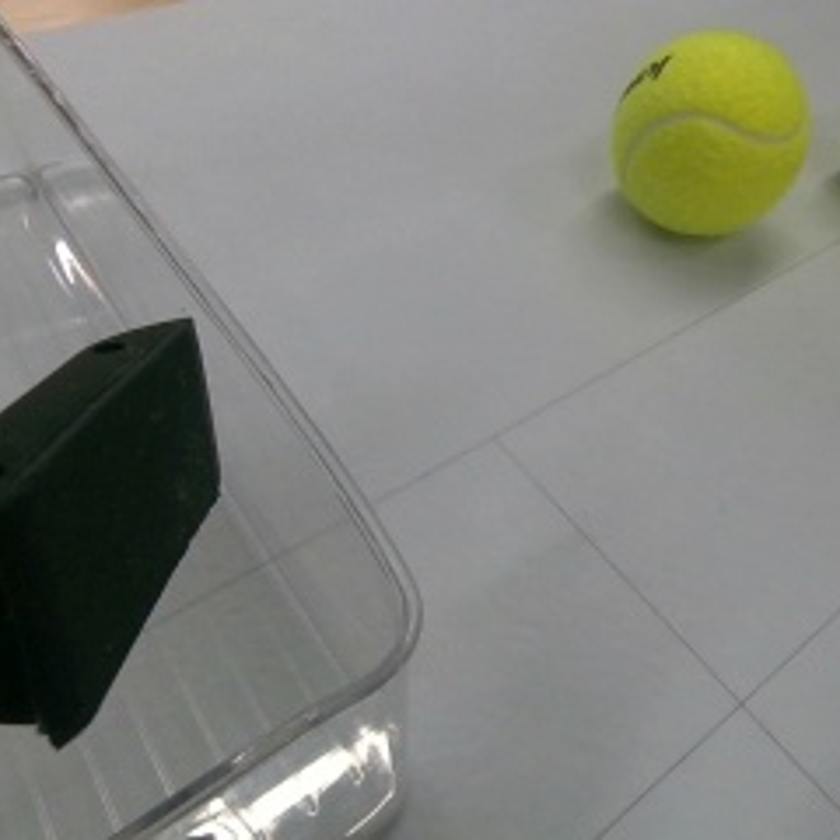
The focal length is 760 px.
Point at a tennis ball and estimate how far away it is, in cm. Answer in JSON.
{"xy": [712, 106], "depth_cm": 23.2}
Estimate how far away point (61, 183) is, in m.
0.258
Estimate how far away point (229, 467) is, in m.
0.196
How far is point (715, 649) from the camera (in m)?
0.177
